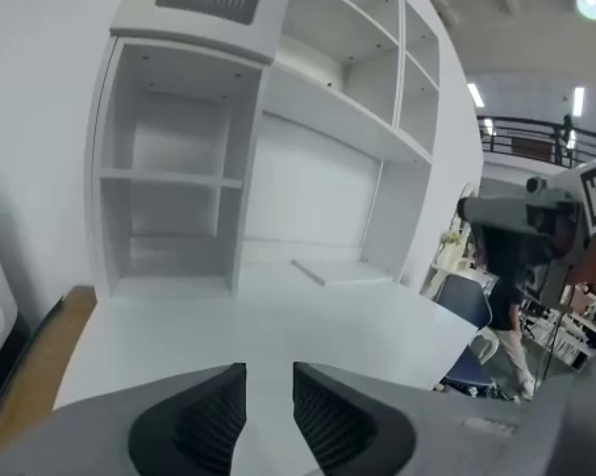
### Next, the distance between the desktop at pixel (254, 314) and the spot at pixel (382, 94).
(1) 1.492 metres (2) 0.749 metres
(2) 0.749 metres

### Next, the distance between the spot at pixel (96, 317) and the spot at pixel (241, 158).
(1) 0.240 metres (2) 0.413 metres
(2) 0.413 metres

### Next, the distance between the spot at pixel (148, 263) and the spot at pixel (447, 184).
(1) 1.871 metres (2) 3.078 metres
(1) 1.871 metres

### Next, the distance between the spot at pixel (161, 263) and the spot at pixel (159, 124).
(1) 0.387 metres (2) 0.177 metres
(1) 0.387 metres

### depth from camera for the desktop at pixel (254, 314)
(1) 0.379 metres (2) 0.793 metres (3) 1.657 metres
(1) 0.379 metres

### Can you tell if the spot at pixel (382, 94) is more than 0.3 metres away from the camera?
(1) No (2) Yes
(2) Yes

